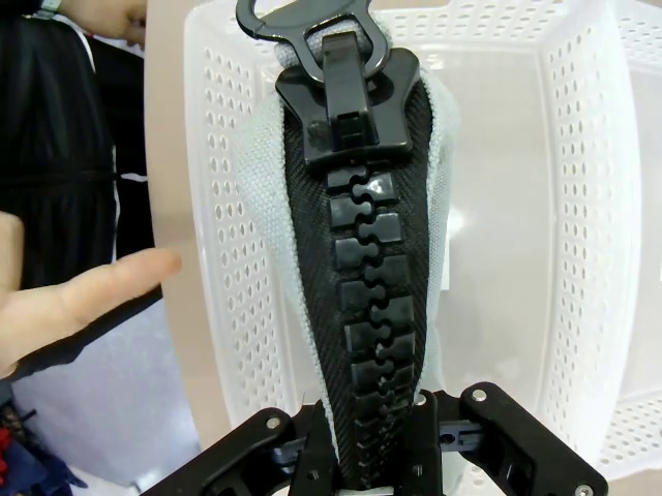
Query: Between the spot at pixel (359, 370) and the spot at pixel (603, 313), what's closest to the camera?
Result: spot at pixel (359, 370)
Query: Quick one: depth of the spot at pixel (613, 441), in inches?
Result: 7.3
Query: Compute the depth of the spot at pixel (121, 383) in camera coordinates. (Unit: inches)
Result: 57.0
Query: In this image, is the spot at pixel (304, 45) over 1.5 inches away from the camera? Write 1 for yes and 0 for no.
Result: 1
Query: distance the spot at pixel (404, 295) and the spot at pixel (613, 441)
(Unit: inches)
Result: 9.7
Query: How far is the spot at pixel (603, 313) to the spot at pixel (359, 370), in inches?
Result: 6.5
